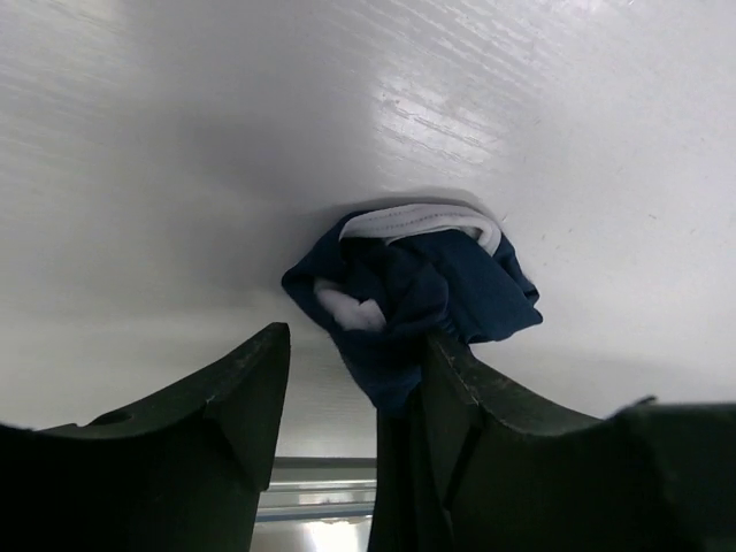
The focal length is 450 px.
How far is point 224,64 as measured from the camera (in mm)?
101

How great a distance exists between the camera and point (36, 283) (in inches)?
5.29

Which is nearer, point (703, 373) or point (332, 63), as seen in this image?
point (332, 63)

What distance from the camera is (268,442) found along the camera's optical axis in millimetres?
116

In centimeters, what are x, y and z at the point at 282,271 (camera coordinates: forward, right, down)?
(15.3, -3.0, -0.4)

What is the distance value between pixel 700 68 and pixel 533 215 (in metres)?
0.061

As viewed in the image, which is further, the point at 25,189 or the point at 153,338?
the point at 153,338

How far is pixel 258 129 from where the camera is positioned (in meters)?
0.114

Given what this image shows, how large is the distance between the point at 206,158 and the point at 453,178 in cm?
7.2

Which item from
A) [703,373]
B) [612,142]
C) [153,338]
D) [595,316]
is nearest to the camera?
[612,142]

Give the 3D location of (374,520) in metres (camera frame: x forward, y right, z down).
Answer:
(0.165, 0.001, 0.088)

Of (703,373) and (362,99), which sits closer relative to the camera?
(362,99)

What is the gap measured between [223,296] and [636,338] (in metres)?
0.218

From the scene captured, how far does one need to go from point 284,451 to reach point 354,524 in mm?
179

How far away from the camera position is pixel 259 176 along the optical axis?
124 mm

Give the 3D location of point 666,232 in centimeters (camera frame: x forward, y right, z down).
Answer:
(18.1, 12.0, -2.0)

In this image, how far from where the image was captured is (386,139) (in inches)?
4.86

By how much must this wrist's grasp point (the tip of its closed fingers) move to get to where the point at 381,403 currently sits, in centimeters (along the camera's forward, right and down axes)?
(1.2, 0.9, 2.7)

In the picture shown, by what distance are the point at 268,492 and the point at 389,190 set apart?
0.244m

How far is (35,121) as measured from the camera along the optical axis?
10.1 cm

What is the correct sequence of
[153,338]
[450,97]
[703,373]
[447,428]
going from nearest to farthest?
[447,428] → [450,97] → [153,338] → [703,373]

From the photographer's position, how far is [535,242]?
16.8 cm

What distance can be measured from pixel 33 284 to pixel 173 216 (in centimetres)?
5.0

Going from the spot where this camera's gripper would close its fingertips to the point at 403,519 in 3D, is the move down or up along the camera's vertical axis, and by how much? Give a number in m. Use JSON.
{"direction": "down", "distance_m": 0.066}

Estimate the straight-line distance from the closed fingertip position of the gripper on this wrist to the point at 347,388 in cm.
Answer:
7.8

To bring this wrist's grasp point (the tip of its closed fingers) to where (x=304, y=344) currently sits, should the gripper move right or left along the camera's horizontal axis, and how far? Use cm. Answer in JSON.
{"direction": "left", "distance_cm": 2.2}

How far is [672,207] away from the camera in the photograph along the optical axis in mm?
170
